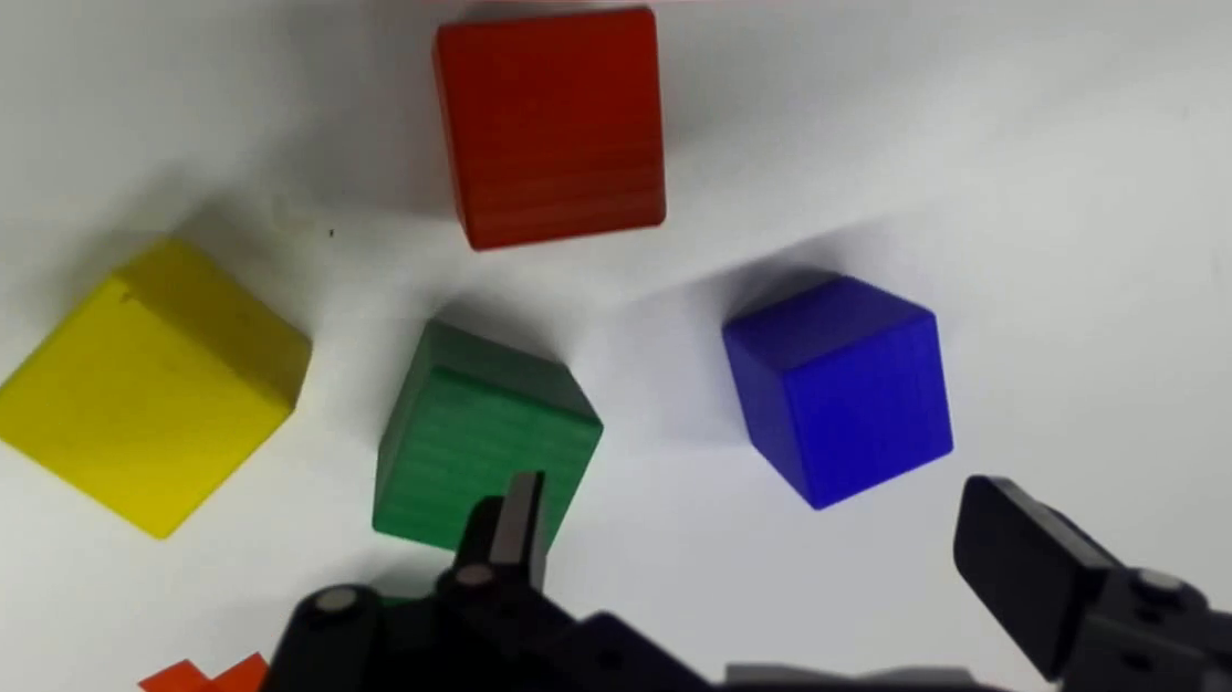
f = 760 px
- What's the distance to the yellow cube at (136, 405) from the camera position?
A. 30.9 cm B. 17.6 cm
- B. 17.6 cm
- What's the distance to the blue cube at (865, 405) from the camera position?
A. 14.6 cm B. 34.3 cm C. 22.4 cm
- C. 22.4 cm
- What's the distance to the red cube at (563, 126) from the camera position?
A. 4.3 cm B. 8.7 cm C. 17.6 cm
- C. 17.6 cm
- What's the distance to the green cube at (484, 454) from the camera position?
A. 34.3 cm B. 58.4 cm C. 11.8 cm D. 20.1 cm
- D. 20.1 cm
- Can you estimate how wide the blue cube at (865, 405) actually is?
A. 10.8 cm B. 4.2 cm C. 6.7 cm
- C. 6.7 cm
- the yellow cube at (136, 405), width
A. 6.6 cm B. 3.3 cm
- A. 6.6 cm
